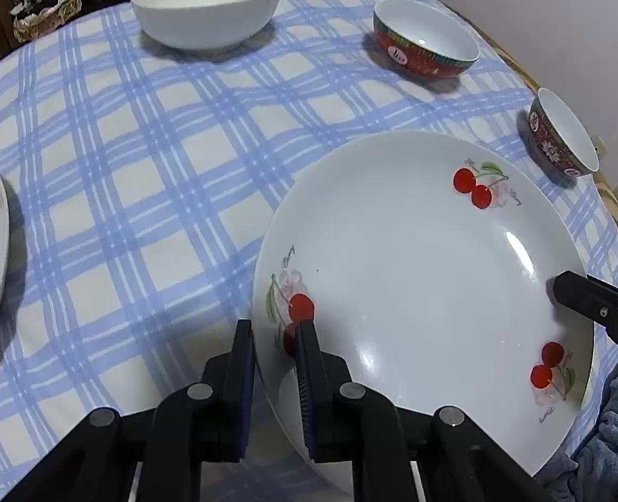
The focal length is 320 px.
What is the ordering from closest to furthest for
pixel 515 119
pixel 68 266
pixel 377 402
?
1. pixel 377 402
2. pixel 68 266
3. pixel 515 119

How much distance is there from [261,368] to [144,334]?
7.6cm

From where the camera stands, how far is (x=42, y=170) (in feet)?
0.535

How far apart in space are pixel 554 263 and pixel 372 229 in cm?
12.3

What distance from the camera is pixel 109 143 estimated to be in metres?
0.180

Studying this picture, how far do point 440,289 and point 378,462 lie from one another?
126 mm

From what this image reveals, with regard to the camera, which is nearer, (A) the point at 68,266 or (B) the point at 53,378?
(B) the point at 53,378

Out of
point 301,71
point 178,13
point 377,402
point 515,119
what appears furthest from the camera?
point 515,119

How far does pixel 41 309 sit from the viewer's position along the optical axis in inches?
5.33

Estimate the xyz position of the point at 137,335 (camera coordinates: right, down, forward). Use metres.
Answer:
(-0.086, 0.044, 0.144)

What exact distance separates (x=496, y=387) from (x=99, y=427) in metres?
0.182

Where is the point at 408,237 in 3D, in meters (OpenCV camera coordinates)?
(0.053, -0.007, 0.166)

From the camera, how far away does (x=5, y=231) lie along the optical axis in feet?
0.414

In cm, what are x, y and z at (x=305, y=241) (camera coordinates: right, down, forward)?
(-0.2, -0.4, 14.1)

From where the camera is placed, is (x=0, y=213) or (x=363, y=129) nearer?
(x=0, y=213)

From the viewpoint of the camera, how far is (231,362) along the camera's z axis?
92 millimetres

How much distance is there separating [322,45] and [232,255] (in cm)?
22.7

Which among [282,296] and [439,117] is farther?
[439,117]

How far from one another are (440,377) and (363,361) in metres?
0.047

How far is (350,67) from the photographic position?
0.809ft

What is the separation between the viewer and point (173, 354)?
5.73 inches

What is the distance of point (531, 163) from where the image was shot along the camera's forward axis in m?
0.277

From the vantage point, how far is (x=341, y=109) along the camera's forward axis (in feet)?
0.747
